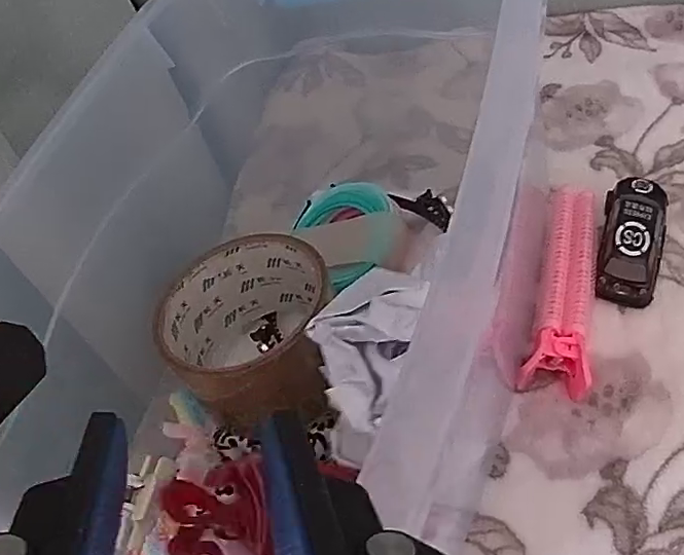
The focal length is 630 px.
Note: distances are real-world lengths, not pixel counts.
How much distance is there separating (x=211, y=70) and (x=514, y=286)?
7.98 inches

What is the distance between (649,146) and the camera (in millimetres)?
342

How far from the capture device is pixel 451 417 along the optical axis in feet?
0.40

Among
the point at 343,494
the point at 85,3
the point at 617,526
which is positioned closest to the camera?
the point at 343,494

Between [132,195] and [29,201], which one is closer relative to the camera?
[29,201]

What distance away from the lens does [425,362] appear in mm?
129

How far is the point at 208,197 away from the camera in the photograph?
373 millimetres

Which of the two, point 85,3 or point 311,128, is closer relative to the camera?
point 85,3

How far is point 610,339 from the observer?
0.29 m

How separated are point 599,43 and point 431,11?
0.19 metres

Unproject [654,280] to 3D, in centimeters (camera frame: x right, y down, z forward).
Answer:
(15.5, 0.2, 28.5)

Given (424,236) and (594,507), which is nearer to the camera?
(594,507)

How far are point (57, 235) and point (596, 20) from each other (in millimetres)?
382

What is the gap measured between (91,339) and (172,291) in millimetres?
47

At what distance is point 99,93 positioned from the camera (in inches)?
10.91

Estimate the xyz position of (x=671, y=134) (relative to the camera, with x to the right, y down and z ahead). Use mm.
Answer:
(204, -82, 340)

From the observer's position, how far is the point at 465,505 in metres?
0.24

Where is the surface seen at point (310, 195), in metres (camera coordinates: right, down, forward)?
(-0.021, -0.054, 0.418)

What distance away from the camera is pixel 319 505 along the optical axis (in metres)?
0.09

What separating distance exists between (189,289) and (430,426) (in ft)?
0.71

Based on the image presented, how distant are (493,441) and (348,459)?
8.5cm

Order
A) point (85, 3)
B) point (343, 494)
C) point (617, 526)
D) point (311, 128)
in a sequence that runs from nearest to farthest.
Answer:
point (343, 494), point (617, 526), point (85, 3), point (311, 128)

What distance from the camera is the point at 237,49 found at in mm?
336
